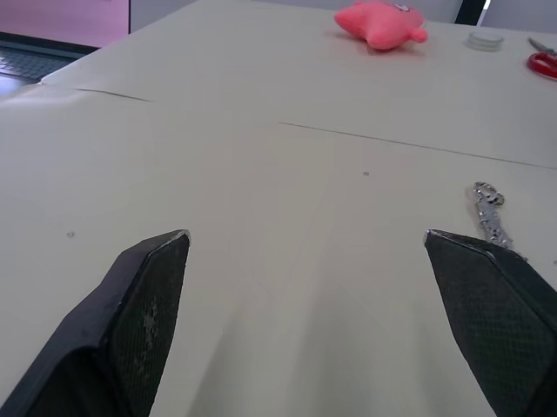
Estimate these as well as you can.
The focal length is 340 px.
Which is nearer in depth, pixel 526,282 or pixel 354,325? Pixel 526,282.
How far back from the lens is pixel 171,255? Round it. 9 centimeters.
What's the range from the camera to pixel 115,106? Round it. 29 centimeters.
Tell me how far it is between pixel 537,304 and pixel 354,325. Round it. 9 centimeters.
Pixel 115,106 and pixel 171,255: distance? Round it. 26 centimeters.
